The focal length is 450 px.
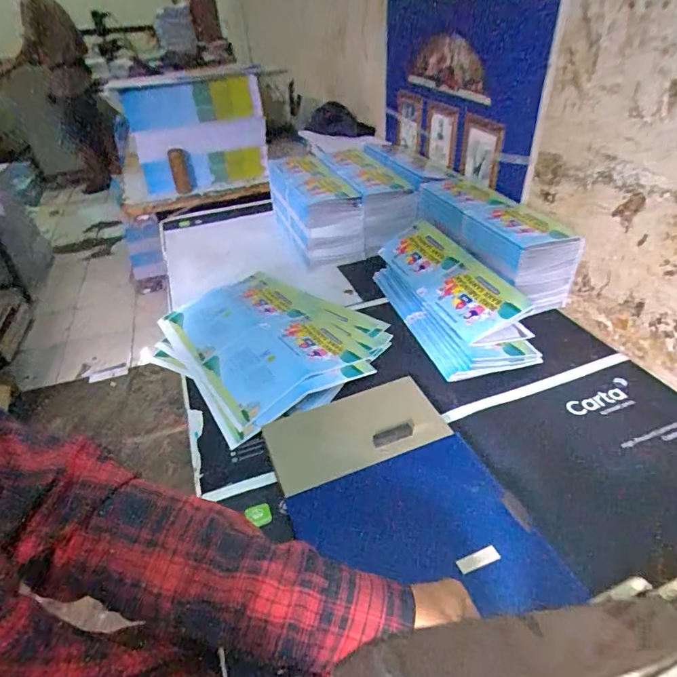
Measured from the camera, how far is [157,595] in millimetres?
290

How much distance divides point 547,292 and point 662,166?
0.739 ft

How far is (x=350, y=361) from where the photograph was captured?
2.109ft

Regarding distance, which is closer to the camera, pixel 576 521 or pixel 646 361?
pixel 576 521

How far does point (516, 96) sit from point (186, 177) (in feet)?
2.886

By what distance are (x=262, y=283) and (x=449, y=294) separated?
0.350 metres

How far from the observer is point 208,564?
0.294 m

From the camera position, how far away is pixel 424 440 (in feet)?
1.703

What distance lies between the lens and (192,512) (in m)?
0.318

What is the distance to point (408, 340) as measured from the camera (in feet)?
2.331

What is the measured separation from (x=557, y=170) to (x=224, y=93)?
86.8 centimetres

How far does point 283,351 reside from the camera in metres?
0.655

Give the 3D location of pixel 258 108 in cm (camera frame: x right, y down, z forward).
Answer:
(-22.1, -63.2, 124.0)

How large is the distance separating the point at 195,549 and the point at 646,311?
65.5cm

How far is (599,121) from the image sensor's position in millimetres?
698

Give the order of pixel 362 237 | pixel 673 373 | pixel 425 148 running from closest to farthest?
pixel 673 373 < pixel 362 237 < pixel 425 148

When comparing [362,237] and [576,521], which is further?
[362,237]

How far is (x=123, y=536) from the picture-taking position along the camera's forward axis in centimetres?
29.5

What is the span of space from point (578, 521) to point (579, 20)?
77.5cm

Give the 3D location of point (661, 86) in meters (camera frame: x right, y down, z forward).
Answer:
(0.419, -0.328, 0.587)

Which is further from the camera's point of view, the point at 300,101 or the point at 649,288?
the point at 300,101

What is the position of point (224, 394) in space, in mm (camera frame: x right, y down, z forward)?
(-154, 75, 609)

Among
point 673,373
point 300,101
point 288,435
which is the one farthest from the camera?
point 300,101
